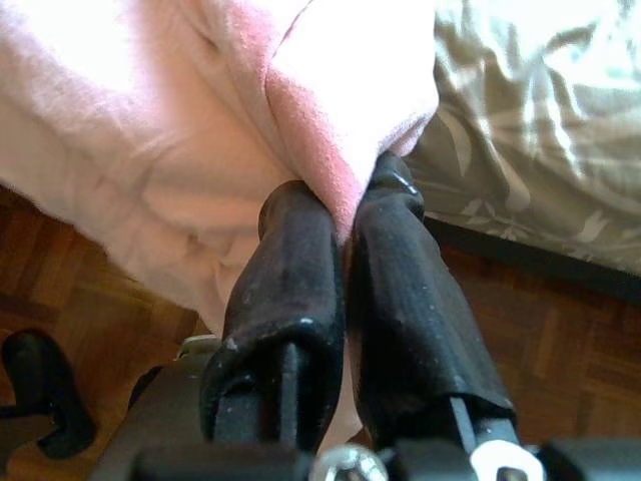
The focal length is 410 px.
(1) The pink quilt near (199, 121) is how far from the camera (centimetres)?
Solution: 10.1 cm, roughly.
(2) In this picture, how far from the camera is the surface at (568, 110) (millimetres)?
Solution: I'd say 270 mm.
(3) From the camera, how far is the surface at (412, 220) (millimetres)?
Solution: That's 66 mm.
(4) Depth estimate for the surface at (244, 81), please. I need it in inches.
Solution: Roughly 3.1 in from the viewpoint.
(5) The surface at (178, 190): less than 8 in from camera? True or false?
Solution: true
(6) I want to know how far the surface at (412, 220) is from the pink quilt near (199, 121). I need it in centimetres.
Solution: 6.4 cm
